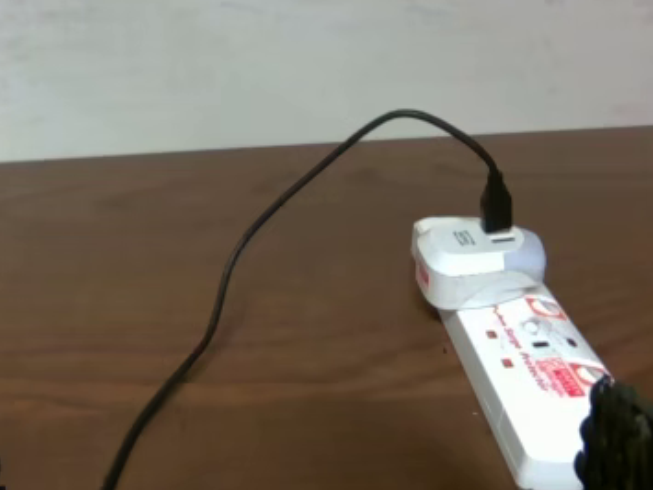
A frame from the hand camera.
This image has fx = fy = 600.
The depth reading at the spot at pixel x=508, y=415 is twenty-nine centimetres.
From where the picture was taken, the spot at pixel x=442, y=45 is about fifty-eight centimetres away.
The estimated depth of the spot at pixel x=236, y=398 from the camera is thirty-two centimetres.
